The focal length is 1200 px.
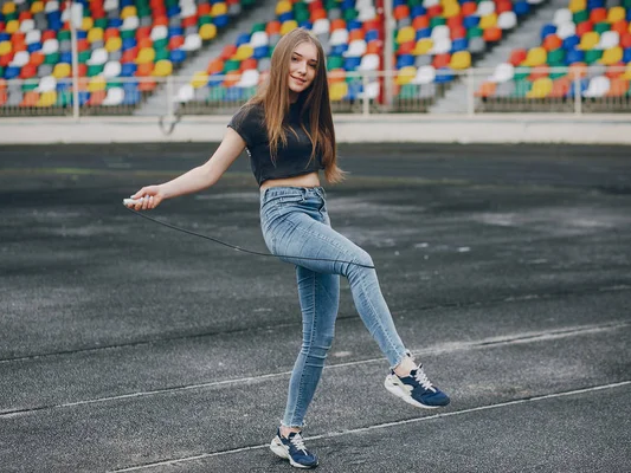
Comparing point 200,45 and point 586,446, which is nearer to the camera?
point 586,446

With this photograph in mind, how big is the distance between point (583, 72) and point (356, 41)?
7079 mm

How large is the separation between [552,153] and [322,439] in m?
17.9

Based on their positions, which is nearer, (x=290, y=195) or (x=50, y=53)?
(x=290, y=195)

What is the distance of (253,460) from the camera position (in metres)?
5.31

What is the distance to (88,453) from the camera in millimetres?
5385

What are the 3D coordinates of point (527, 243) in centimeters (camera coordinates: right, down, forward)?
(215, 7, 1214)

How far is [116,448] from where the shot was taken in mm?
5458

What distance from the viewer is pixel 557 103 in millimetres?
24642

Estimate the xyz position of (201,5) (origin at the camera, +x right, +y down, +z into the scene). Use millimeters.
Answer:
(-3194, -6506, 33719)

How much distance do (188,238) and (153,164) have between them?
9589 mm

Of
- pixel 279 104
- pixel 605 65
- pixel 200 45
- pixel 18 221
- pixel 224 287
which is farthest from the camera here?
pixel 200 45

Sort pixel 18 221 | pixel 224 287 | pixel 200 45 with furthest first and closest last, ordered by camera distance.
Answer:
pixel 200 45
pixel 18 221
pixel 224 287

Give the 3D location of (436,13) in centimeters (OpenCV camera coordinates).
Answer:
(298, -551, 2957)

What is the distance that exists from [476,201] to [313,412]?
9960 millimetres

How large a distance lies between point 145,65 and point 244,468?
28.4 m

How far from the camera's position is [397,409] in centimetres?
621

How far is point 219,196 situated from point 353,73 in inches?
410

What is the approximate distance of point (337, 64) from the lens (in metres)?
29.2

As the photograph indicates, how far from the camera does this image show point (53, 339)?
25.7ft

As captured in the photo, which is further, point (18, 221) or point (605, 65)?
point (605, 65)

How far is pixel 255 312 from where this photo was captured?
28.7 feet

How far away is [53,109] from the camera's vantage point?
29.2 m
